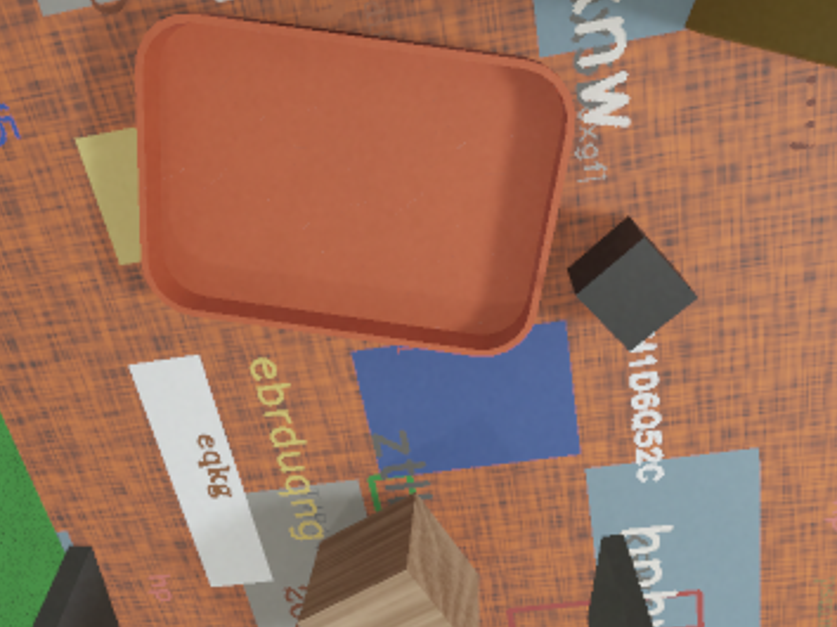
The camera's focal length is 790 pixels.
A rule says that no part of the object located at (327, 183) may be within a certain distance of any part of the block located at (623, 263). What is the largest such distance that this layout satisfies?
approx. 0.009 m
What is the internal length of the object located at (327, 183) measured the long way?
approx. 0.129 m
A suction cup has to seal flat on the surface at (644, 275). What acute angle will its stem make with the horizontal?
approx. 90°
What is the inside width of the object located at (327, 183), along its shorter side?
approx. 0.091 m
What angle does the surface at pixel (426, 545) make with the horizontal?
approx. 90°
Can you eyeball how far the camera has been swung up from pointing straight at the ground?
approx. 21°
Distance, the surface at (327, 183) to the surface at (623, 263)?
approx. 0.100 m
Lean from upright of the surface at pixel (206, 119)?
approx. 90°
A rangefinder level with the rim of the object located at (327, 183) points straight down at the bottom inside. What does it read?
approx. 0.014 m
